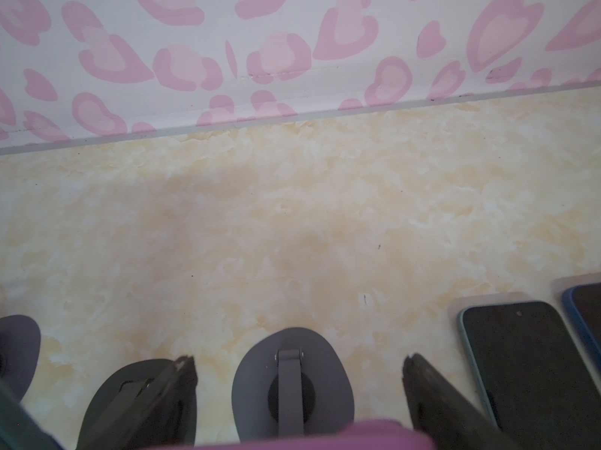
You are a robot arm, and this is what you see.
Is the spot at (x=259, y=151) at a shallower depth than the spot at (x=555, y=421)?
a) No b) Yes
a
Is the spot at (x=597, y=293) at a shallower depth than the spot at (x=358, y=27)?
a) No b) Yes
b
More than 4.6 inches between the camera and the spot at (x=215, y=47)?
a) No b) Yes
b
